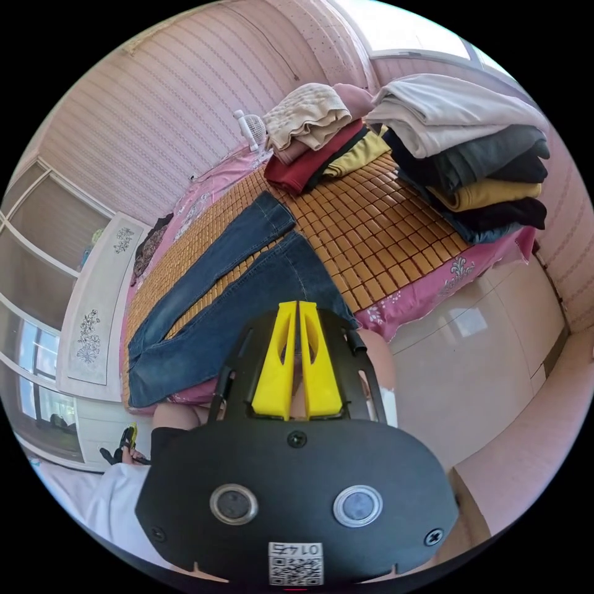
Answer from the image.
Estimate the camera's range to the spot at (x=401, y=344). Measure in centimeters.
~65.6 centimeters
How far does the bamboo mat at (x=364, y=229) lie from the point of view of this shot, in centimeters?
~31.3 centimeters
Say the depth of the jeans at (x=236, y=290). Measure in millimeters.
~394 millimeters
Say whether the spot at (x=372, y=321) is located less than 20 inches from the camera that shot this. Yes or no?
yes
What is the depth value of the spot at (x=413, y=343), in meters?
~0.633 meters
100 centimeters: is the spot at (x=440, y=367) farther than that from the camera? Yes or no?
no
